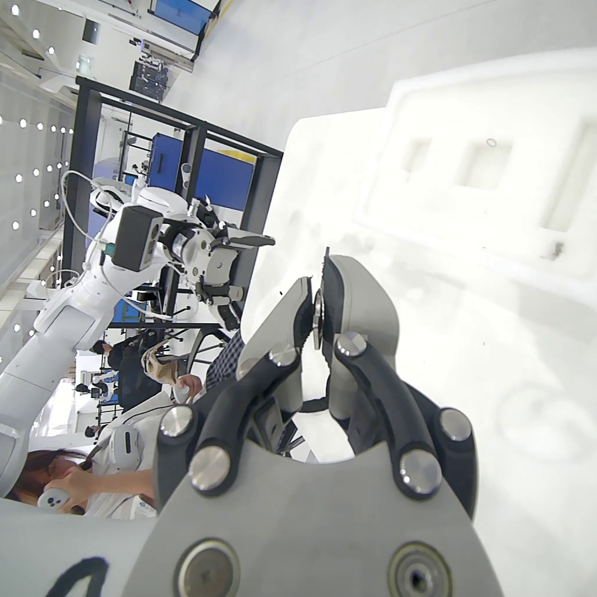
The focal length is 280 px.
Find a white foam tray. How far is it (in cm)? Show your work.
Position in the image: (534, 168)
Opposite edges: (488, 267), (557, 52)
Span in the image = √((557 - 488)² + (267 - 52)²) = 226 px
Physical span ≈ 20.1 cm
Distance from the camera = focal length × physical span / span in the image = 280 × 20.1 / 226 = 24.9 cm
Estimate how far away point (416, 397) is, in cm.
7.7
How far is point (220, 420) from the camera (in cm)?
6.6
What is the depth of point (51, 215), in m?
5.049
